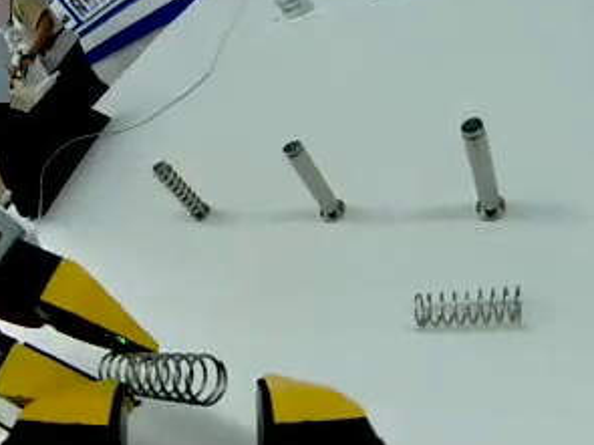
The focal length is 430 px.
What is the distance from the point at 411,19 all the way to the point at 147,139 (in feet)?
1.151

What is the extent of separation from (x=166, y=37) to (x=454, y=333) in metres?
0.906

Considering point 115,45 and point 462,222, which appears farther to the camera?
point 115,45

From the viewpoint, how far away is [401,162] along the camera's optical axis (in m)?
0.269

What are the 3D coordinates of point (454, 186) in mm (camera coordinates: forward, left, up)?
(236, -93, 19)

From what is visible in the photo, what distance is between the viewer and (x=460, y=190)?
23.1 centimetres

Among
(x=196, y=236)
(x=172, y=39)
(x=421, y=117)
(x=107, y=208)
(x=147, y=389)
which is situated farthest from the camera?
(x=172, y=39)

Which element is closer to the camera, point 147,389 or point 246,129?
point 147,389

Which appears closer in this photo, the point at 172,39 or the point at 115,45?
the point at 172,39

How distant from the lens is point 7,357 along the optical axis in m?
0.112

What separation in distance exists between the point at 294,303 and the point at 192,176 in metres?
0.199

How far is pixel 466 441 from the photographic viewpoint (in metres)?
0.147

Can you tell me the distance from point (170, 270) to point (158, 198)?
0.360 ft

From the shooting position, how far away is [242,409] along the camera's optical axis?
0.205m

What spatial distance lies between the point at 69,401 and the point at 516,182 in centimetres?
22.7

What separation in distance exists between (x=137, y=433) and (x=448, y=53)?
1.164 feet

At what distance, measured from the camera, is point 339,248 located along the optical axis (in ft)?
0.817

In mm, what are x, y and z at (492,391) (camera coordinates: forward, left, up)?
(156, -85, -71)

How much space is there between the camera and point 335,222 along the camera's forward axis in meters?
0.265

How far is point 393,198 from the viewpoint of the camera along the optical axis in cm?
25.2

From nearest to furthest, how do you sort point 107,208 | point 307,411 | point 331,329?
point 307,411
point 331,329
point 107,208

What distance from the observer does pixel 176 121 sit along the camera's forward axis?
499 mm

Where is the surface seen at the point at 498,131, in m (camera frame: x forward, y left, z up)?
(0.242, -0.129, 0.052)
